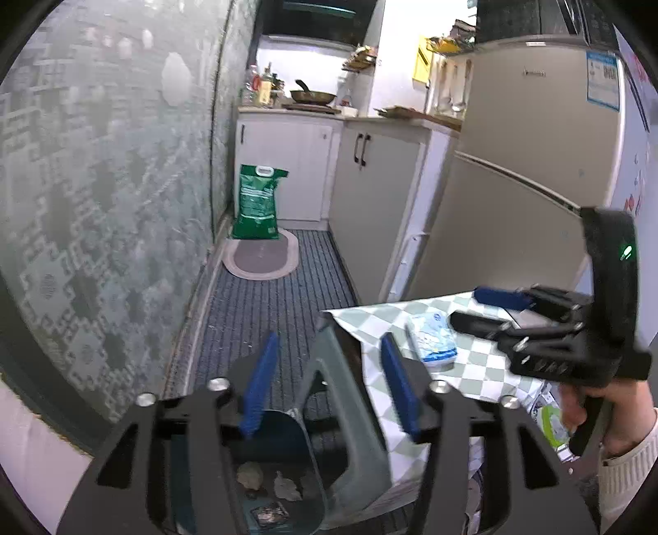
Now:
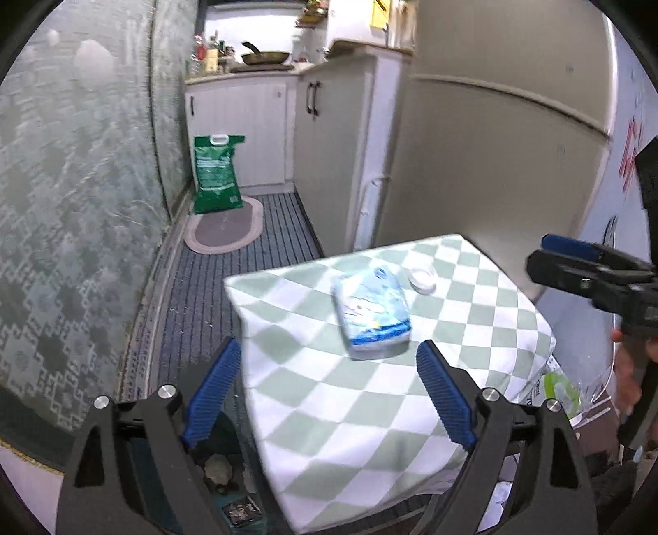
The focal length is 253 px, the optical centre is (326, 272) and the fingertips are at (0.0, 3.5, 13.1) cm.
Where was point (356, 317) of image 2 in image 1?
[424, 345]
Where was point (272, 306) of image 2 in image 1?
[366, 334]
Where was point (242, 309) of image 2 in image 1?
[353, 334]
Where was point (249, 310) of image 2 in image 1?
[357, 336]
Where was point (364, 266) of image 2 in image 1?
[424, 310]
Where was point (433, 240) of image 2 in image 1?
[466, 295]
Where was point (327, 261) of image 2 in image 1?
[399, 305]
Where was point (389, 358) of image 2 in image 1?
[442, 372]
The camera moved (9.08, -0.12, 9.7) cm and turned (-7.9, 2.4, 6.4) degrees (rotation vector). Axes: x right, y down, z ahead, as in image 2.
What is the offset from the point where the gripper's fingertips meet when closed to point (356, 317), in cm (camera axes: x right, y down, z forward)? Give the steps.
In image 1: (424, 345)
Lens distortion: too large to triangulate
Depth by eye ≈ 20.2 cm
Right of the camera = (x − centre x) × depth ÷ focal length = (356 − 326) × 20.2 ÷ 253 = 2.4 cm
Down from the camera = (y − centre y) × depth ÷ focal length = (317 − 272) × 20.2 ÷ 253 = 3.6 cm
Offset = (right, down, depth) − fingertips = (2.4, 3.6, 20.2) − (0.0, 3.5, 13.1) = (2.4, 0.1, 7.1) cm
Is that point where the fingertips would close? no
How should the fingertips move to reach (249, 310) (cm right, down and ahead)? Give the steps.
In image 1: (357, 336)
Lens distortion: small
Without the rotation = (357, 336) rotated by (7.9, -2.4, -6.4) degrees = (351, 297)
Disparity in x = 351 − 249 = 102 px
Pixels from centre = 351 − 326 = 25 px
Depth = (focal length × move right − pixels from centre × move ahead) ÷ disparity = (253 × 9.08 − 25 × 9.7) ÷ 102 = (2297.24 − 242.5) ÷ 102 = 2054.74 ÷ 102 = 20.1 cm
Right of the camera ≈ -6.4 cm
Down from the camera ≈ 3.2 cm
Offset = (right, down, depth) − fingertips = (-6.4, 3.2, 20.1) − (0.0, 3.5, 13.1) = (-6.4, -0.3, 7.0) cm
Is that point where the fingertips would close? no
